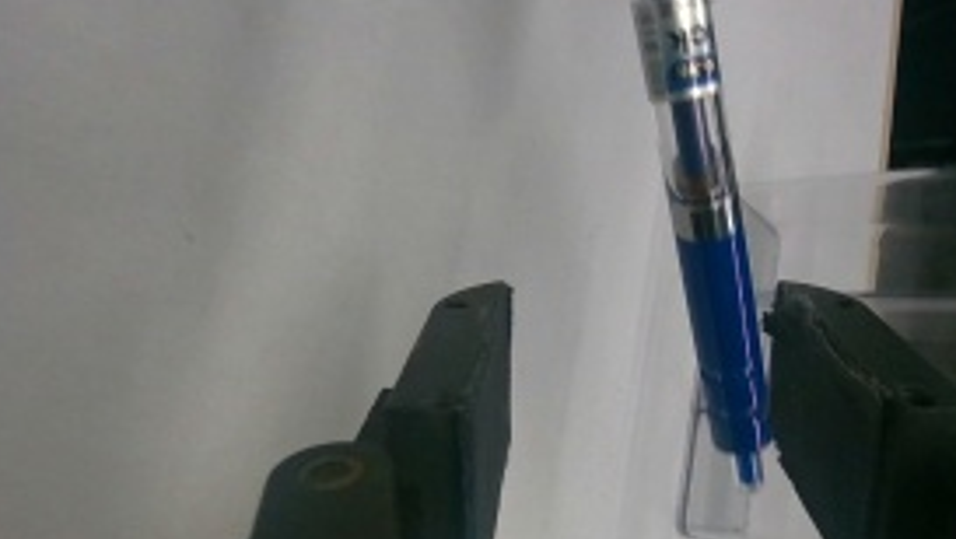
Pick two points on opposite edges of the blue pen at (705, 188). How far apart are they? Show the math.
Real span ≈ 1.0 cm
Endpoints: (670, 195), (732, 183)
Span in pixels = √((732 − 670)² + (195 − 183)²) = 63 px
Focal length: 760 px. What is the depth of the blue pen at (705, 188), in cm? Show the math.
Depth = focal length × real span ÷ span in pixels = 760 × 1.0 ÷ 63 = 12.1 cm
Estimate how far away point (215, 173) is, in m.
0.123
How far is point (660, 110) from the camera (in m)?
0.118
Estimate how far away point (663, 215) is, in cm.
24.4
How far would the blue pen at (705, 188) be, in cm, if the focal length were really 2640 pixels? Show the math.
Depth = focal length × real span ÷ span in pixels = 2640 × 1.0 ÷ 63 = 41.9 cm
